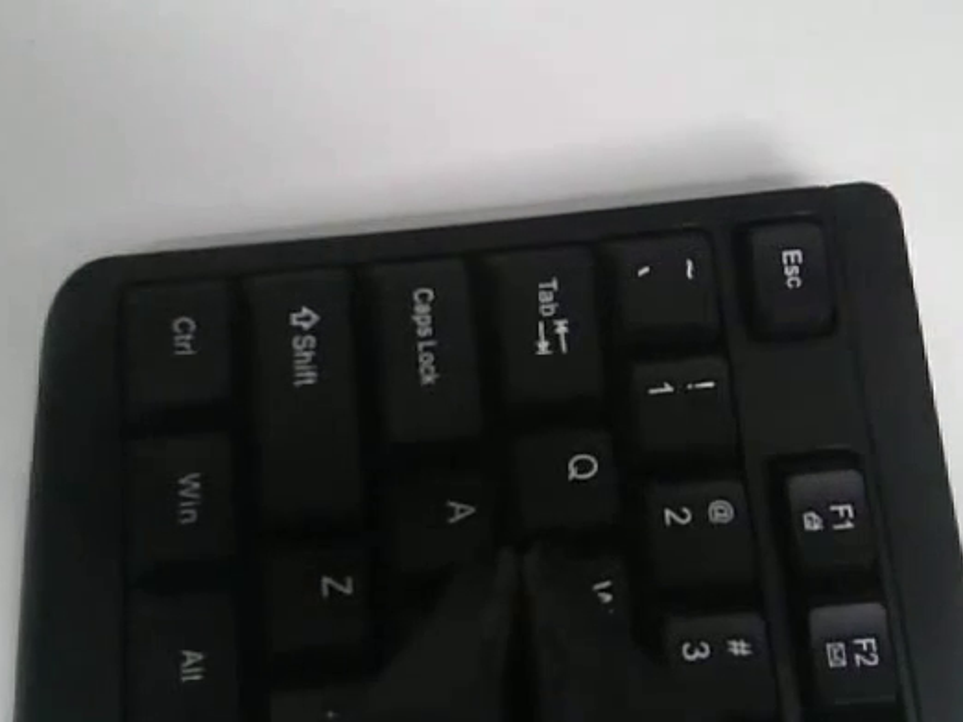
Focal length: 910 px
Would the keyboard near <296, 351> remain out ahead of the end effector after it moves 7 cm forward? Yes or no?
No.
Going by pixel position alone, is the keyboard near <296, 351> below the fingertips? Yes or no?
No.
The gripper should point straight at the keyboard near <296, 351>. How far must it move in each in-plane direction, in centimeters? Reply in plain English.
In the wrist camera view, aligning the jaws with the keyboard near <296, 351> takes a move of 3.3 cm to the left and 3.3 cm up.
